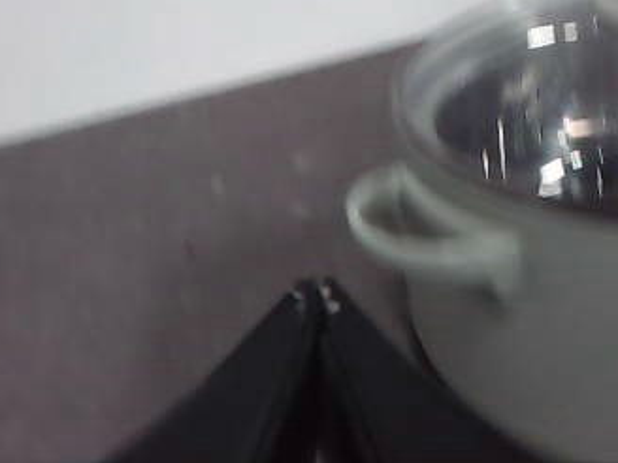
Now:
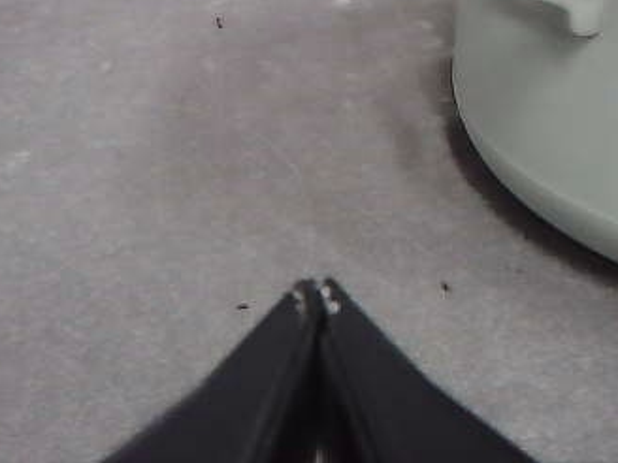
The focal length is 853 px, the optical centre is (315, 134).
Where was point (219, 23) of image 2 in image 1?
[190, 250]
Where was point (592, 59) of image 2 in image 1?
[521, 318]
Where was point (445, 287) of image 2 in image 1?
out of view
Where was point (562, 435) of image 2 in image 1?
out of view
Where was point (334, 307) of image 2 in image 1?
on the gripper
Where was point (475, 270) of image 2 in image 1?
out of view
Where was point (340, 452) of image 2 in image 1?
on the gripper
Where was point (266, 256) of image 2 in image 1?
out of view
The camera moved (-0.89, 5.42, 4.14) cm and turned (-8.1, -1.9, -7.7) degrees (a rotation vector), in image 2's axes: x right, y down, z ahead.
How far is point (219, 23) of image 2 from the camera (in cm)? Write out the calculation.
Same point in image 1: (190, 250)
Lens distortion: small
Corrected for the turn = (190, 250) rotated by (8.1, 1.9, 7.7) degrees = (213, 113)
Shift in y = 113 - 23 = 90 px
Pixels from centre = 113 - 134 = -21 px
Depth = (focal length · move down - pixels from centre · move ahead) / shift = (853 · 5.42 - (-21) · 4.14) / 90 = (4623.26 - (-86.94)) / 90 = 4710.2 / 90 = 52.3 cm
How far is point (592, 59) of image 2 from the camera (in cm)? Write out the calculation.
Same point in image 1: (521, 318)
Lens distortion: small
Corrected for the turn = (521, 318) rotated by (8.1, 1.9, 7.7) degrees = (528, 223)
Shift in y = 223 - 59 = 164 px
Pixels from centre = 223 - 134 = 89 px
Depth = (focal length · move down - pixels from centre · move ahead) / shift = (853 · 5.42 - 89 · 4.14) / 164 = (4623.26 - 368.46) / 164 = 4254.8 / 164 = 25.9 cm
